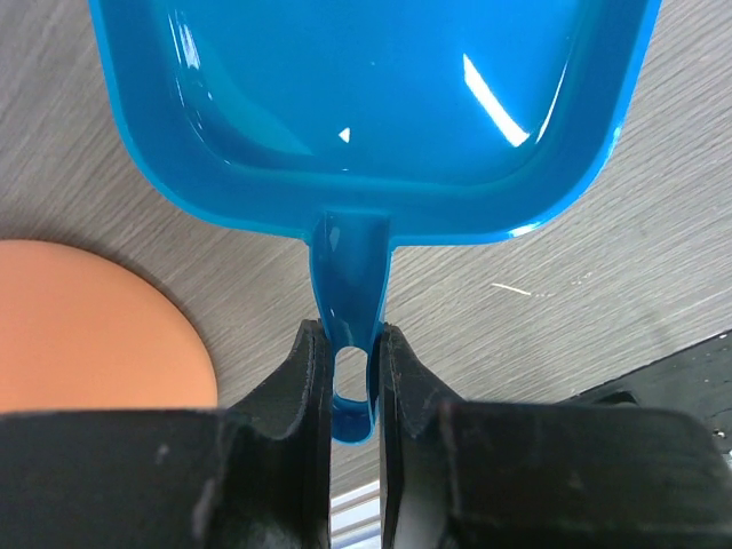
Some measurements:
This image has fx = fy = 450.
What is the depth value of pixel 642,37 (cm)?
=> 8.5 cm.
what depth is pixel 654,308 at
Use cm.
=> 26.0 cm.
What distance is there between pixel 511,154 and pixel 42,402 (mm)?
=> 212 mm.
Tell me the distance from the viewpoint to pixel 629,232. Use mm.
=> 237 mm.
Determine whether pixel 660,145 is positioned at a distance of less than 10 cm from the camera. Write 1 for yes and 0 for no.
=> 0
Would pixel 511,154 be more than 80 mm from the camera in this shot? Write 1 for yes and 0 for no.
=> 1
